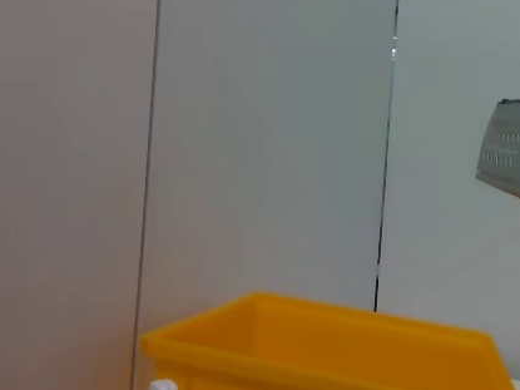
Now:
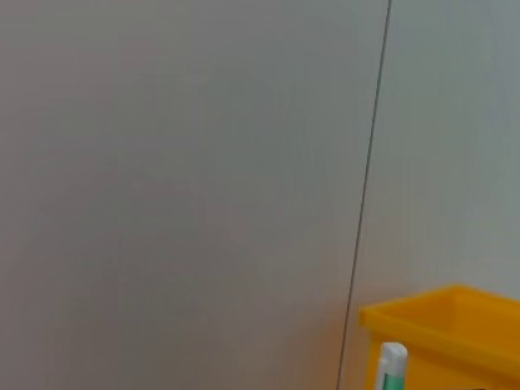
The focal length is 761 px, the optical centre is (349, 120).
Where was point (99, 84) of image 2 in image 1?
out of view
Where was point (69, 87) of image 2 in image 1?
out of view
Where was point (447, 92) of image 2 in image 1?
[234, 95]
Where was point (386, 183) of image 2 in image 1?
[171, 197]
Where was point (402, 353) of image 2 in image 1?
out of view
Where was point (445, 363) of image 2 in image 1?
[233, 382]
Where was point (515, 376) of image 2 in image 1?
[303, 388]
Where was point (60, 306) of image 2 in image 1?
out of view
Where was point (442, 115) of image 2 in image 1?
[230, 120]
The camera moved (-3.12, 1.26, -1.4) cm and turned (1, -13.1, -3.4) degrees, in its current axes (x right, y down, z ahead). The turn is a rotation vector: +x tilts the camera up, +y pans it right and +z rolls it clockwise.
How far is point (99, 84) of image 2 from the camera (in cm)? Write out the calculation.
Same point in image 1: out of view, so can't triangulate
Depth by eye: about 37.4 cm
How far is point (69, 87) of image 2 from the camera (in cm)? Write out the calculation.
Same point in image 1: out of view, so can't triangulate
Depth by eye: about 36.2 cm
